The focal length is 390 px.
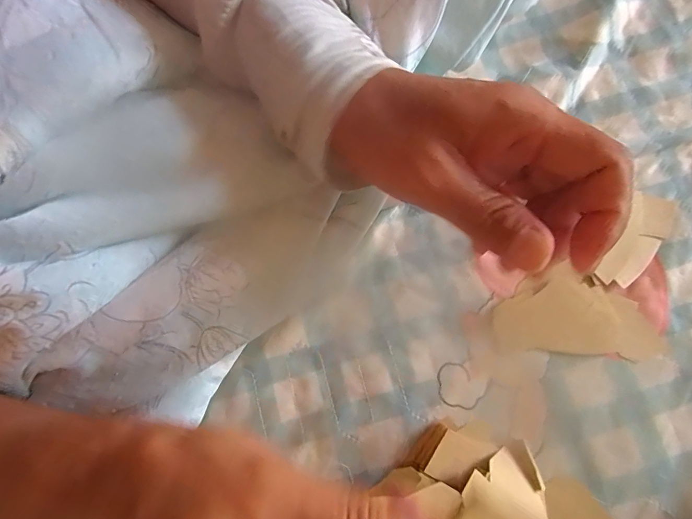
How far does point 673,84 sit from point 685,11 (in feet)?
0.172

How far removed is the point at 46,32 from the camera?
0.196 metres

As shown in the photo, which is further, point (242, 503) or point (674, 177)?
point (674, 177)

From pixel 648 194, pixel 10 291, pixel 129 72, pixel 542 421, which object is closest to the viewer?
pixel 10 291

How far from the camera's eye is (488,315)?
23.4 centimetres

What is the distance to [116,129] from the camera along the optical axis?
198 mm

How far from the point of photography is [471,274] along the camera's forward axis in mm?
240

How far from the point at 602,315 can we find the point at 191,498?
0.229 m

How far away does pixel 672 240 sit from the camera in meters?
0.236

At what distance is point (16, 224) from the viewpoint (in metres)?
0.178

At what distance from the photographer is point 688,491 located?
0.209 m

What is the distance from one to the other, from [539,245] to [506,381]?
0.112 m

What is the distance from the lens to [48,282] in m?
0.172

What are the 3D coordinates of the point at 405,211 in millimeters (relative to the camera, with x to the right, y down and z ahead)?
(37, -30, 246)

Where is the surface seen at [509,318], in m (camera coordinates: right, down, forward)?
(0.098, 0.035, 0.232)

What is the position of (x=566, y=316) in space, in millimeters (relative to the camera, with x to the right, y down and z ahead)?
(130, 34, 230)

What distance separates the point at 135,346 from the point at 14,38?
16.2 cm

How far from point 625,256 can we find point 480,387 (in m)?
0.119

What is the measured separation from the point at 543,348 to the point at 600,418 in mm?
47

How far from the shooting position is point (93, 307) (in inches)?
7.23

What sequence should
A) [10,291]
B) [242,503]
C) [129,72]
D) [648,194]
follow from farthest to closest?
[648,194] > [129,72] > [10,291] > [242,503]

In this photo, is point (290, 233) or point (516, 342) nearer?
point (290, 233)

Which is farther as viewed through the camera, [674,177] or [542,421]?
[674,177]
